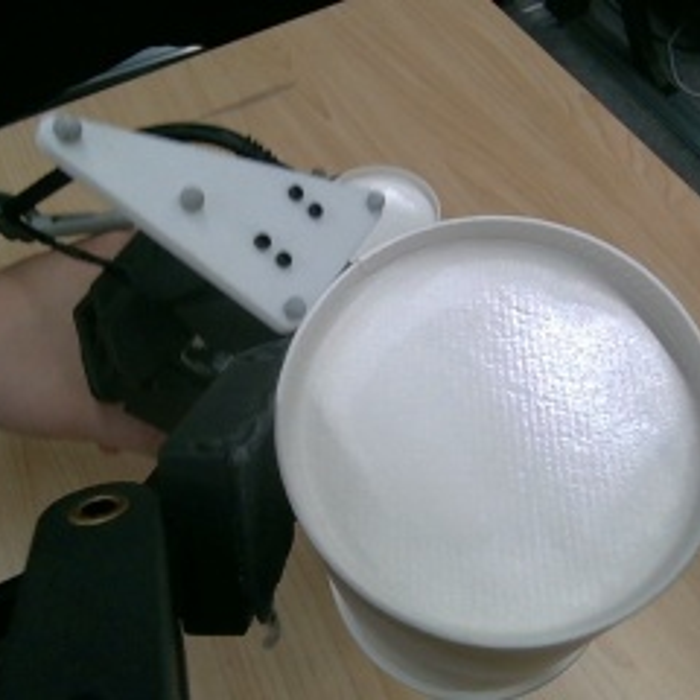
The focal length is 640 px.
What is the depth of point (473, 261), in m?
0.09
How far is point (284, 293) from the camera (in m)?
0.16
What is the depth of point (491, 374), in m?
0.08
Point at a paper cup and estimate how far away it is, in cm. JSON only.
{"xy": [503, 430], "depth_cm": 7.8}
